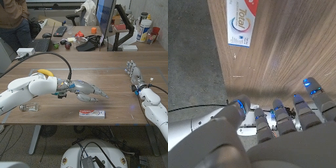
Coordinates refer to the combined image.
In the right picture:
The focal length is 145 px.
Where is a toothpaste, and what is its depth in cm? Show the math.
Position in the image: (242, 7)
Edge pixels: (226, 9), (256, 9)
Size in pixels = 256 − 226 = 30 px
True size ≈ 3.5 cm
Distance from the camera = focal length × true size ÷ size in pixels = 145 × 3.5 ÷ 30 = 16.9 cm
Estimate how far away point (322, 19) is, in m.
0.215
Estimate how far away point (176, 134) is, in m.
0.449
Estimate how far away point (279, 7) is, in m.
0.198
